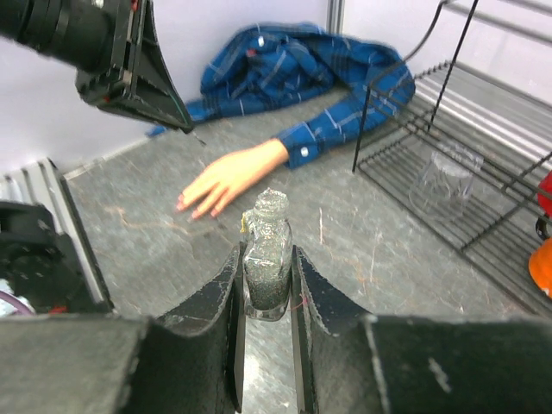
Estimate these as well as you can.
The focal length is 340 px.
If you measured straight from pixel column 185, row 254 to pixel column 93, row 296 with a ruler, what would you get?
0.136 m.

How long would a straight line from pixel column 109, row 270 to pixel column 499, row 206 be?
0.606 m.

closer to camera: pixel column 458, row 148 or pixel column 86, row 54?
Pixel column 86, row 54.

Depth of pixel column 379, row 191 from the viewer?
0.560 m.

